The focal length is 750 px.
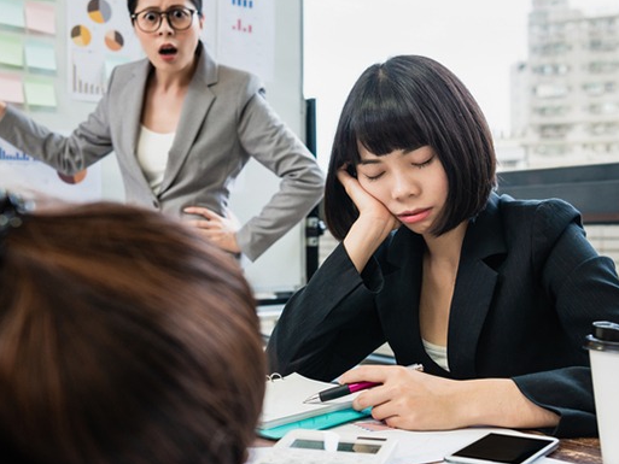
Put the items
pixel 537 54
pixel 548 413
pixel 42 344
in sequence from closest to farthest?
pixel 42 344
pixel 548 413
pixel 537 54

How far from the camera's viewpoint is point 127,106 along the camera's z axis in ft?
7.17

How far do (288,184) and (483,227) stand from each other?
963 millimetres

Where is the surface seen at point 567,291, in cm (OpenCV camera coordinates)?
(42, 10, 121)

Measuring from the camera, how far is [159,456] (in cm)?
34

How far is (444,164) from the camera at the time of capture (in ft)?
4.33

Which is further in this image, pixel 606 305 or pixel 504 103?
pixel 504 103

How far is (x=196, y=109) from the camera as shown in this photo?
215cm

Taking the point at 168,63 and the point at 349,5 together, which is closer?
the point at 168,63

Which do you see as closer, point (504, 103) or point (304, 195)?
point (304, 195)

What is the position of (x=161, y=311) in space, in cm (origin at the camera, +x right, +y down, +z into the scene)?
(-7, 4, 35)

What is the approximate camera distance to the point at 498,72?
2.74m

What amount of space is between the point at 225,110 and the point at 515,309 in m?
1.17

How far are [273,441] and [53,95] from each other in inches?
69.4

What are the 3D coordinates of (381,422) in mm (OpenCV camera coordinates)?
(98, 258, 1014)

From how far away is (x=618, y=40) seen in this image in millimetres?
2455

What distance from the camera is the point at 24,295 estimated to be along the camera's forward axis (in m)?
0.34

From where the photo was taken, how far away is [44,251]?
1.17 ft

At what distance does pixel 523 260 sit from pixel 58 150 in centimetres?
152

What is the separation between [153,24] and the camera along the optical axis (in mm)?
2029

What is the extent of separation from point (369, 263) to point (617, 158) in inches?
52.1

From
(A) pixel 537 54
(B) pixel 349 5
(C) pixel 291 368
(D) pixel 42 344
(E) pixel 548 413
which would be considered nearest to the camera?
(D) pixel 42 344

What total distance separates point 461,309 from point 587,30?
1.61 meters
